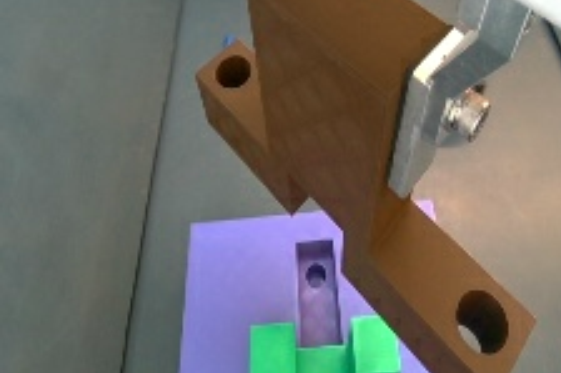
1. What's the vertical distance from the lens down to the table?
The camera is at 37.3 cm.
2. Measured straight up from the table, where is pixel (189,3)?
It's 0.0 cm up.
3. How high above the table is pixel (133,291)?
It's 0.0 cm up.
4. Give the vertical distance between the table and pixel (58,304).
It's 5.7 cm up.
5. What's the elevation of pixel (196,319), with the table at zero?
Its height is 5.4 cm.
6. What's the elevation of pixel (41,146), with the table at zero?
Its height is 9.1 cm.
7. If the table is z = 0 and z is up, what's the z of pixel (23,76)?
Its height is 11.4 cm.
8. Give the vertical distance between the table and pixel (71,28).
It's 9.6 cm up.
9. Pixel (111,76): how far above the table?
It's 5.9 cm up.
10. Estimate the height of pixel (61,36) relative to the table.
Its height is 10.1 cm.
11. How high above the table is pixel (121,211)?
Its height is 2.8 cm.
